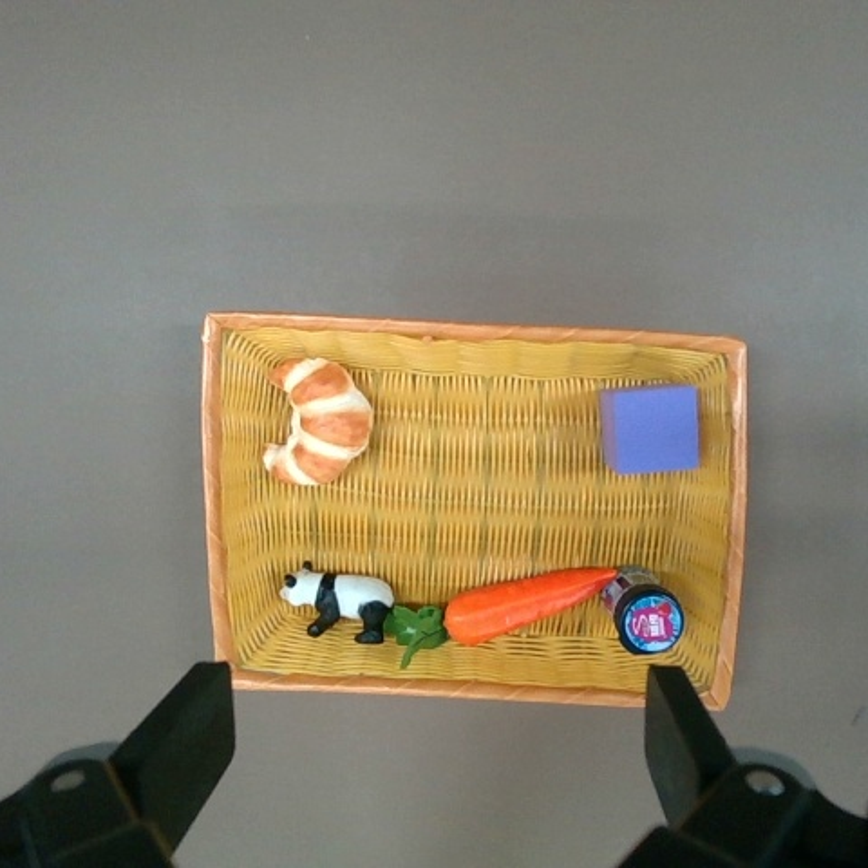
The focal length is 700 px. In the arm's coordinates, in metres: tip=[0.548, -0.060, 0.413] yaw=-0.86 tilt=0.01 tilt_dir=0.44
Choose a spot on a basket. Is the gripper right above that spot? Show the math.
Basket: at (483, 483)
Spot straight below the gripper: (469, 480)
Gap right in the image ≈ 0.011 m
Gap up in the image ≈ -0.002 m
Image right, in the arm's axes = (cos(yaw), sin(yaw)) = (cos(-0.86), sin(-0.86)) = (0.652, -0.758)
Image up, in the arm's axes = (-sin(yaw), cos(yaw)) = (0.758, 0.652)
Move = gap right × image right + gap up × image up = 0.011 × (0.652, -0.758) + (-0.002) × (0.758, 0.652) = (0.006, -0.010) m
Goal = tip + move = (0.548, -0.060) + (0.006, -0.010) = (0.554, -0.070) m
Length of the move = √(0.006² + (-0.010)²) = 0.012 m
Lined up (within 0.02 m)? 0.012 < 0.02, so yes
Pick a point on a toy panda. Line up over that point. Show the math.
Toy panda: at (362, 597)
Spot straight below the gripper: (469, 480)
Gap right in the image ≈ -0.086 m
Gap up in the image ≈ -0.088 m
Image right, in the arm's axes = (cos(yaw), sin(yaw)) = (cos(-0.86), sin(-0.86)) = (0.652, -0.758)
Image up, in the arm's axes = (-sin(yaw), cos(yaw)) = (0.758, 0.652)
Move = gap right × image right + gap up × image up = -0.086 × (0.652, -0.758) + (-0.088) × (0.758, 0.652) = (-0.123, 0.008) m
Goal = tip + move = (0.548, -0.060) + (-0.123, 0.008) = (0.425, -0.052) m
Length of the move = √((-0.123)² + 0.008²) = 0.123 m
Lined up already (within 0.02 m)? 0.123 ≥ 0.02, so no
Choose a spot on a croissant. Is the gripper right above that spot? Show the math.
Croissant: at (330, 429)
Spot straight below the gripper: (469, 480)
Gap right in the image ≈ -0.101 m
Gap up in the image ≈ 0.046 m
Image right, in the arm's axes = (cos(yaw), sin(yaw)) = (cos(-0.86), sin(-0.86)) = (0.652, -0.758)
Image up, in the arm's axes = (-sin(yaw), cos(yaw)) = (0.758, 0.652)
Move = gap right × image right + gap up × image up = -0.101 × (0.652, -0.758) + 0.046 × (0.758, 0.652) = (-0.031, 0.107) m
Goal = tip + move = (0.548, -0.060) + (-0.031, 0.107) = (0.517, 0.047) m
Length of the move = √((-0.031)² + 0.107²) = 0.111 m
Lined up (within 0.02 m)? 0.111 ≥ 0.02, so no
